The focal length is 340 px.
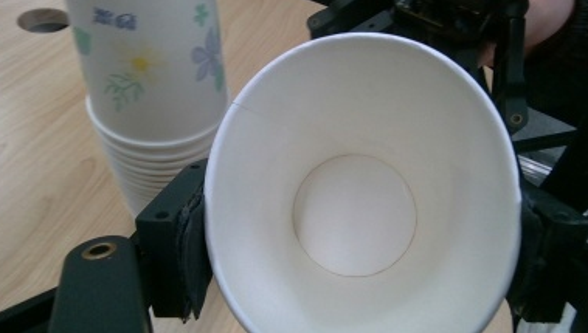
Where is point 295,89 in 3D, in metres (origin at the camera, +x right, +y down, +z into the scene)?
(0.001, -0.020, 0.089)

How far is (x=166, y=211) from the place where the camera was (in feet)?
0.24

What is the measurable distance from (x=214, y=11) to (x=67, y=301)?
132mm

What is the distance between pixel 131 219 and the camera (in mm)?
243

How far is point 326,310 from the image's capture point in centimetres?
8.9

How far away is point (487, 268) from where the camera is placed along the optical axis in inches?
2.99

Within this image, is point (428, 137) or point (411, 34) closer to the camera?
point (428, 137)

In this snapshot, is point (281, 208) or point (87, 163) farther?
point (87, 163)

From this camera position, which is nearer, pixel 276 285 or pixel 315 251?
pixel 276 285

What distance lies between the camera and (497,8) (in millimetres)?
164

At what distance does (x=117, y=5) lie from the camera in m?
0.12

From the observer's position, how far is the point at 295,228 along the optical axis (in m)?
0.12

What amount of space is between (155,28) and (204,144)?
67 millimetres

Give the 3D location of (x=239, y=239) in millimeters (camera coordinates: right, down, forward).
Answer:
(-14, 19, 88)

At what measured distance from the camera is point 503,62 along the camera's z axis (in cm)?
16.0

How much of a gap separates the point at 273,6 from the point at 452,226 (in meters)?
0.45

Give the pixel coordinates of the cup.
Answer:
(359,220)

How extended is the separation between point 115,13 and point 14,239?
0.18 meters
